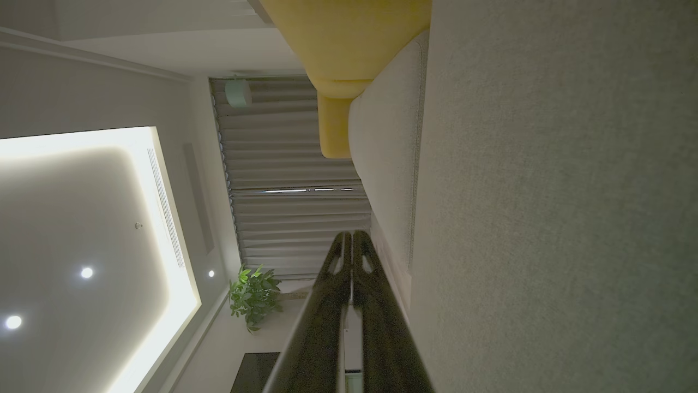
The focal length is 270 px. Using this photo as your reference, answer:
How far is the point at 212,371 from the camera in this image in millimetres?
2801

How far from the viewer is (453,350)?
26.2 centimetres

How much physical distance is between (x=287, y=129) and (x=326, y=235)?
1.612 metres

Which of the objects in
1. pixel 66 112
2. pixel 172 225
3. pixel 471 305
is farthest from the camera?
pixel 172 225

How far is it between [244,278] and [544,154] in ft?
12.560

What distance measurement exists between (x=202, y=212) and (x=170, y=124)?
116.7 centimetres

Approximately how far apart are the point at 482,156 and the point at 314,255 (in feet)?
13.508

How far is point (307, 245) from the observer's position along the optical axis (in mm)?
4163

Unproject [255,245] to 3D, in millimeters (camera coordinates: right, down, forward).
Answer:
(-1450, 417, 4141)

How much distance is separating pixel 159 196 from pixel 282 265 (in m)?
2.005

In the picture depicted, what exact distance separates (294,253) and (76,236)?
263.3 cm

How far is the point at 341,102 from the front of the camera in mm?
2613

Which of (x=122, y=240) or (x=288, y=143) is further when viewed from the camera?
(x=288, y=143)

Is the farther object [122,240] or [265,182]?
[265,182]

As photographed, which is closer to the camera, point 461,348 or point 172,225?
point 461,348

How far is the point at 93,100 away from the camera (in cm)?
200.9

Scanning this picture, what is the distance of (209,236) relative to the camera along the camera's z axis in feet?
12.424

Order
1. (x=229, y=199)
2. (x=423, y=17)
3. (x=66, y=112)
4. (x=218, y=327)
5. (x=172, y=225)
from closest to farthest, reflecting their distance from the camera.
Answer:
1. (x=423, y=17)
2. (x=66, y=112)
3. (x=172, y=225)
4. (x=218, y=327)
5. (x=229, y=199)

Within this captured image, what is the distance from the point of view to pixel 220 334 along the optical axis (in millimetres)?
3308

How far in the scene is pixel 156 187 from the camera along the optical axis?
274.6 centimetres

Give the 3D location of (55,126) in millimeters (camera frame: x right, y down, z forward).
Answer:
(-1951, -607, 1678)

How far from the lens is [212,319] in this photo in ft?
11.545

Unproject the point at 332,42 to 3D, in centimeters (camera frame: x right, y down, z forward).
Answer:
(-4.4, -46.3, 70.1)
